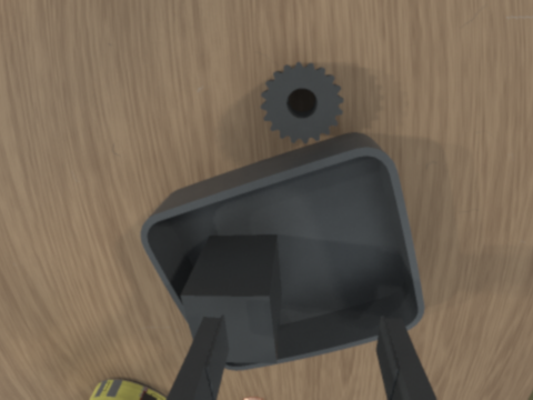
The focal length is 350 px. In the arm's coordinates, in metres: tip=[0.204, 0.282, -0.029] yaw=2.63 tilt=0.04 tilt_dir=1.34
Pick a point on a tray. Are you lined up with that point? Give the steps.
Tray: at (314, 240)
Spot straight below the gripper: (301, 248)
Error right in the image ≈ 0.006 m
Error up in the image ≈ 0.004 m
Image right, in the arm's axes = (cos(yaw), sin(yaw)) = (cos(2.63), sin(2.63)) = (-0.872, 0.490)
Image up, in the arm's axes = (-sin(yaw), cos(yaw)) = (-0.490, -0.872)
Move = error right × image right + error up × image up = 0.006 × (-0.872, 0.490) + 0.004 × (-0.490, -0.872) = (-0.007, -0.001) m
New position = tip + move = (0.204, 0.282) + (-0.007, -0.001) = (0.197, 0.281) m
Distance to move = √((-0.007)² + (-0.001)²) = 0.007 m
Lined up (within 0.02 m)? 0.007 < 0.02, so yes
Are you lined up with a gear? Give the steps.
Gear: at (302, 122)
Spot straight below the gripper: (301, 248)
Error right in the image ≈ -0.001 m
Error up in the image ≈ 0.060 m
Image right, in the arm's axes = (cos(yaw), sin(yaw)) = (cos(2.63), sin(2.63)) = (-0.872, 0.490)
Image up, in the arm's axes = (-sin(yaw), cos(yaw)) = (-0.490, -0.872)
Move = error right × image right + error up × image up = -0.001 × (-0.872, 0.490) + 0.060 × (-0.490, -0.872) = (-0.029, -0.053) m
New position = tip + move = (0.204, 0.282) + (-0.029, -0.053) = (0.175, 0.229) m
Distance to move = √((-0.029)² + (-0.053)²) = 0.060 m
Lined up (within 0.02 m)? 0.060 ≥ 0.02, so no
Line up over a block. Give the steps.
Block: at (239, 293)
Spot straight below the gripper: (301, 248)
Error right in the image ≈ -0.022 m
Error up in the image ≈ 0.007 m (as if seen from straight overhead; perspective puts the point's pixel below the landing spot)
Image right, in the arm's axes = (cos(yaw), sin(yaw)) = (cos(2.63), sin(2.63)) = (-0.872, 0.490)
Image up, in the arm's axes = (-sin(yaw), cos(yaw)) = (-0.490, -0.872)
Move = error right × image right + error up × image up = -0.022 × (-0.872, 0.490) + 0.007 × (-0.490, -0.872) = (0.016, -0.017) m
New position = tip + move = (0.204, 0.282) + (0.016, -0.017) = (0.220, 0.265) m
Distance to move = √(0.016² + (-0.017)²) = 0.023 m
Lined up before the move (within 0.02 m)? 0.023 ≥ 0.02, so no
